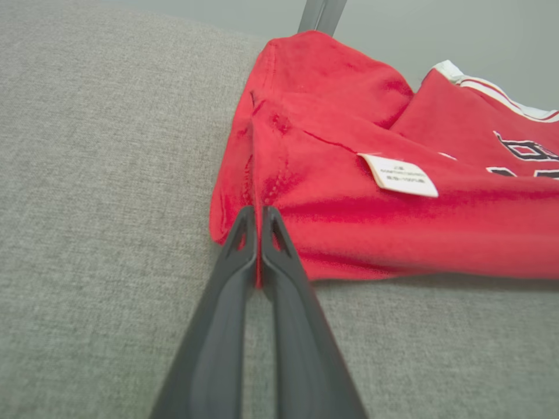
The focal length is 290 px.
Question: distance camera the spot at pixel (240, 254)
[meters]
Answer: 0.082 m

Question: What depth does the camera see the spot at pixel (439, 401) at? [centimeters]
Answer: 10.7 cm

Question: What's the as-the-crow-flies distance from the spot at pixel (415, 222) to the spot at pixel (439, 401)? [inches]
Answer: 3.0 in

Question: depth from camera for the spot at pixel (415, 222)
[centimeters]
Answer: 14.8 cm

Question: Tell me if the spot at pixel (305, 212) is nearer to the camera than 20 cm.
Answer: yes

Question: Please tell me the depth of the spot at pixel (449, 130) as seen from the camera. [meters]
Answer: 0.220 m

